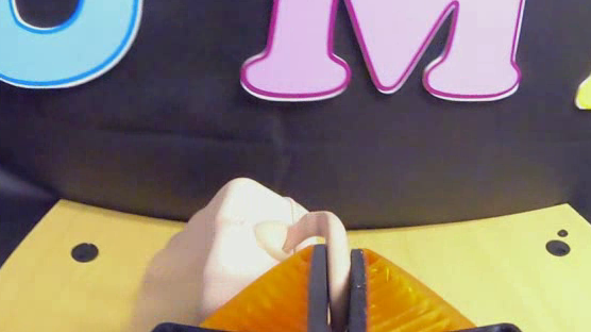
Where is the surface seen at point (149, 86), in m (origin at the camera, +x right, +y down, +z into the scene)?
(-0.181, -0.099, 0.378)

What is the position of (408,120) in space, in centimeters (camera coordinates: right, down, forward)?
(15.3, -6.6, 43.8)

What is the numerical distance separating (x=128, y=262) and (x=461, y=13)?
67.1cm

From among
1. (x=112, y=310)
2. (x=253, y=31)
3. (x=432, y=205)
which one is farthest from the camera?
(x=432, y=205)

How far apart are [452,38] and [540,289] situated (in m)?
0.514

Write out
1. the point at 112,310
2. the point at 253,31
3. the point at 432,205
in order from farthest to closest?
1. the point at 432,205
2. the point at 112,310
3. the point at 253,31

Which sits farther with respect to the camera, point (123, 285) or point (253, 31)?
point (123, 285)

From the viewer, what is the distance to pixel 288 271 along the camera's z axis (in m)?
0.121

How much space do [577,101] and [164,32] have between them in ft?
2.177

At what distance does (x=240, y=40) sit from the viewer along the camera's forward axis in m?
0.347

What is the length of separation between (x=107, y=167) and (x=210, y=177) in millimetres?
172

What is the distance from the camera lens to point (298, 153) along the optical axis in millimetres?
465

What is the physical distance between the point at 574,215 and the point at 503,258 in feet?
0.902

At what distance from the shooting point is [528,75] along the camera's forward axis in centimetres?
40.3

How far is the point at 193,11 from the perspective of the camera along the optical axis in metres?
0.320

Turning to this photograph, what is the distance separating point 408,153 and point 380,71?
15.9 cm

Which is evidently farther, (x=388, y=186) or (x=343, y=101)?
(x=388, y=186)

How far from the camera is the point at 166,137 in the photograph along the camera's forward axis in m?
0.437

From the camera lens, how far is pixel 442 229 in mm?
625

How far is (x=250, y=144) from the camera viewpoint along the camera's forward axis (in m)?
0.449

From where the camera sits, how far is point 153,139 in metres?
0.439

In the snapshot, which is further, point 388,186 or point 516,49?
point 388,186

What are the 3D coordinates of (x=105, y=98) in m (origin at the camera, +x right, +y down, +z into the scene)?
(-0.250, -0.084, 0.387)
